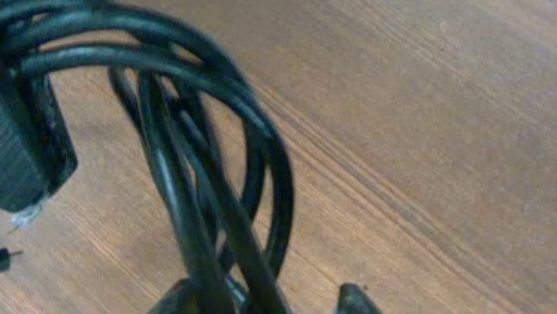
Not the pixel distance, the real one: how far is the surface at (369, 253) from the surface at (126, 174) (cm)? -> I get 22.2 cm.
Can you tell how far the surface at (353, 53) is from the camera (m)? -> That's 0.496 m.
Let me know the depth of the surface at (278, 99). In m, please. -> The camera is 0.468 m from the surface at (278, 99).
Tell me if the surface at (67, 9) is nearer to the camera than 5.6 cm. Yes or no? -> no
